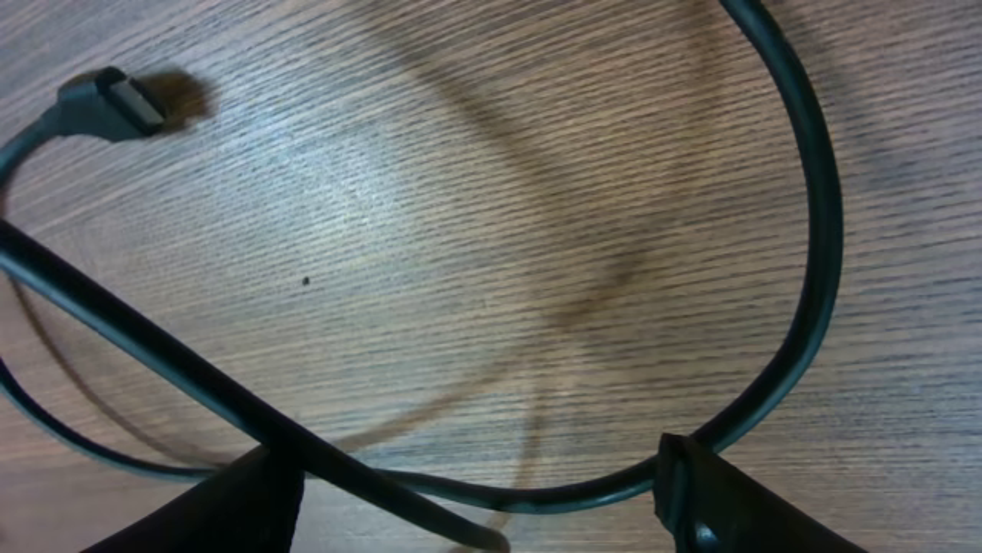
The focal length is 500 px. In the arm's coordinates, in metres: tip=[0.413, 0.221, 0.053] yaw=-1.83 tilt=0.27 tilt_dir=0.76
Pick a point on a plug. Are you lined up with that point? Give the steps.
Plug: pixel (108, 108)
Spot straight below the gripper: (533, 332)
Error right in the image ≈ -0.131 m
Error up in the image ≈ 0.067 m
Image right, in the arm's axes = (cos(yaw), sin(yaw)) = (cos(-1.83), sin(-1.83)) = (-0.256, -0.967)
Image up, in the arm's axes = (-sin(yaw), cos(yaw)) = (0.967, -0.256)
Move = error right * image right + error up * image up = -0.131 * (-0.256, -0.967) + 0.067 * (0.967, -0.256) = (0.098, 0.110) m
Target = tip + move = (0.413, 0.221) + (0.098, 0.110) = (0.511, 0.331) m
Length of the move = sqrt(0.098^2 + 0.110^2) = 0.147 m
Lined up (within 0.02 m)? 0.147 >= 0.02, so no
